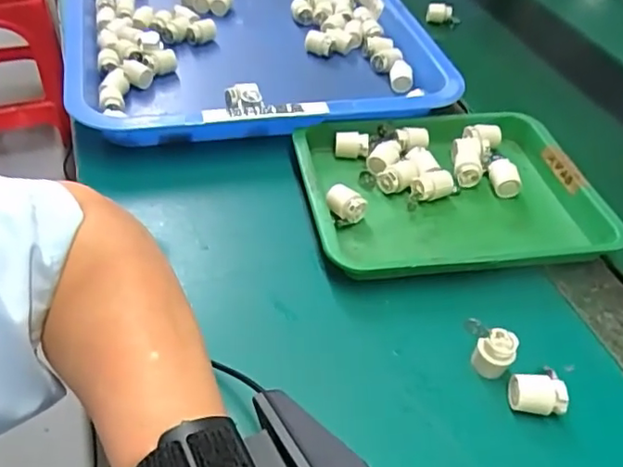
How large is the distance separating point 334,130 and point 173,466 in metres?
0.337

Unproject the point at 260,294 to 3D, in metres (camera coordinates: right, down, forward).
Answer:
(-0.033, 0.039, 0.375)

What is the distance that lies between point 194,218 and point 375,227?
13.3cm

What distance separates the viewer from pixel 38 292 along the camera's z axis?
0.271 m

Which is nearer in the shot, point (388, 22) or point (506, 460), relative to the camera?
point (506, 460)

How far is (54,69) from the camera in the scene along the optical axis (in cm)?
149.8

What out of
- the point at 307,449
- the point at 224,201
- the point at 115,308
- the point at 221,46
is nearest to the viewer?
the point at 307,449

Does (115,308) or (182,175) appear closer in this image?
(115,308)

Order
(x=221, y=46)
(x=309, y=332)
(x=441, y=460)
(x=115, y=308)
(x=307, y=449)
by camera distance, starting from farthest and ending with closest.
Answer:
1. (x=221, y=46)
2. (x=309, y=332)
3. (x=441, y=460)
4. (x=115, y=308)
5. (x=307, y=449)

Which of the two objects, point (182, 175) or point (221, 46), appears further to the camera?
point (221, 46)

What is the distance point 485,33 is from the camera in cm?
73.8

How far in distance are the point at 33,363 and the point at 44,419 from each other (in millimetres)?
883

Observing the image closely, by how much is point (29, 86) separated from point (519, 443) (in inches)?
72.18

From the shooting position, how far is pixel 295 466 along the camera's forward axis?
23.1 cm

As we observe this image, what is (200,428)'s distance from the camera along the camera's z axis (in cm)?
21.9

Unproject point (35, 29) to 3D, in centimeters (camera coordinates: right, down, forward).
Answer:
(-71.6, -53.1, 147.6)

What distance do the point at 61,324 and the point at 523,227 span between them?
32.5 cm

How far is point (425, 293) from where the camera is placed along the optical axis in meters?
0.399

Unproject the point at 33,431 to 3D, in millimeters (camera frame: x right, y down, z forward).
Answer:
(-500, 357, 1024)

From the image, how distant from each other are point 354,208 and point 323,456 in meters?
0.217

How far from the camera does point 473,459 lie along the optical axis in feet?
1.046

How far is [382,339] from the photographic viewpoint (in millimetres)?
364

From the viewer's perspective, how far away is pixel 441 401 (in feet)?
1.121
